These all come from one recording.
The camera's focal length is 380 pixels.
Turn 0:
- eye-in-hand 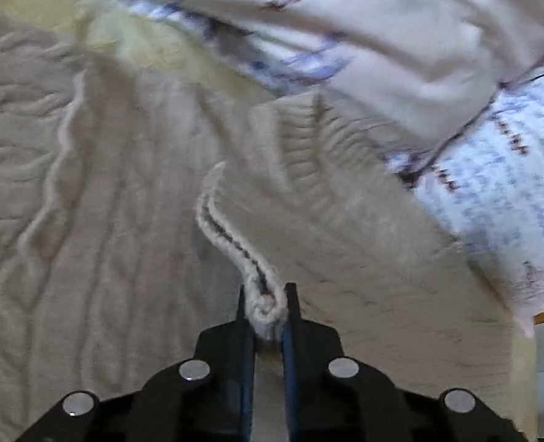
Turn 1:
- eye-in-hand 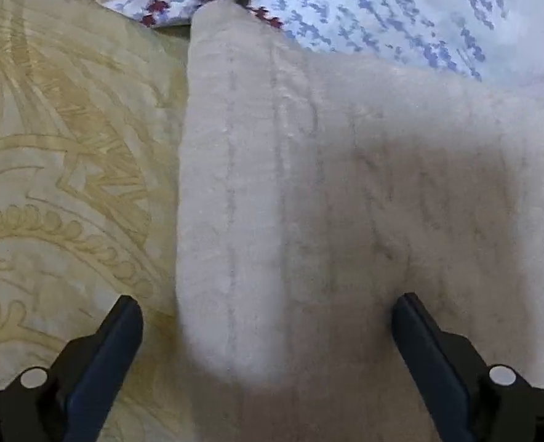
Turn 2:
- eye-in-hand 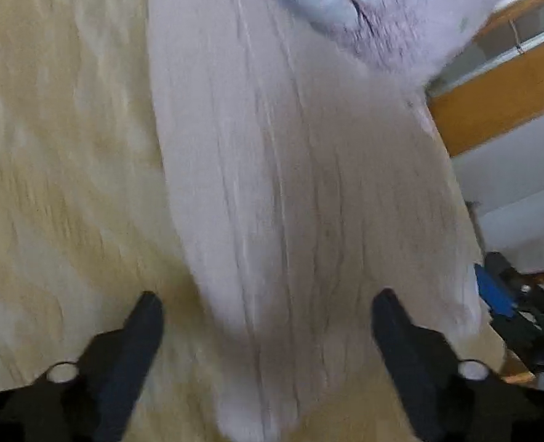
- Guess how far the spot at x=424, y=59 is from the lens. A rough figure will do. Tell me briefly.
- 35 centimetres from the camera.
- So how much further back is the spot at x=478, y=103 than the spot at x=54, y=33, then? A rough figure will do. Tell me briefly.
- About 134 centimetres further away.
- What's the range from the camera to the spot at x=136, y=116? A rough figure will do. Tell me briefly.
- It's about 15 centimetres away.
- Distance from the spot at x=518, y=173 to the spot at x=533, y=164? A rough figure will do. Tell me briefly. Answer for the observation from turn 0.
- It's about 2 centimetres.
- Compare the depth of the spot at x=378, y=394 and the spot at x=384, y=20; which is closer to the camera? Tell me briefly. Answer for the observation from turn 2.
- That's the spot at x=378, y=394.
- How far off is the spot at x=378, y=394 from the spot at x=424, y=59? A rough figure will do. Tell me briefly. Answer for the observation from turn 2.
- It comes to 33 centimetres.
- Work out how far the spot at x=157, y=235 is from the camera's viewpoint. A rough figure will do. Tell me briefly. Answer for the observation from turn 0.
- The spot at x=157, y=235 sits about 13 centimetres away.
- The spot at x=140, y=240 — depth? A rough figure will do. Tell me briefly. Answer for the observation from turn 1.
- It's roughly 14 centimetres from the lens.
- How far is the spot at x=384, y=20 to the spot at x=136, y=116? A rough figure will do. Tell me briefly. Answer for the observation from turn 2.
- approx 25 centimetres
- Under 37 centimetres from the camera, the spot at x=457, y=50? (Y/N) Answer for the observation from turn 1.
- Y.
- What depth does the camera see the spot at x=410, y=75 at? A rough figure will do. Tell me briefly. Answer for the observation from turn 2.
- Close to 37 centimetres.
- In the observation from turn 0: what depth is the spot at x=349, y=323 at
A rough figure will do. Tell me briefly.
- It's about 19 centimetres away.
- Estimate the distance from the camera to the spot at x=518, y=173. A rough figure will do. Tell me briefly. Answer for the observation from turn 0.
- It's roughly 25 centimetres from the lens.
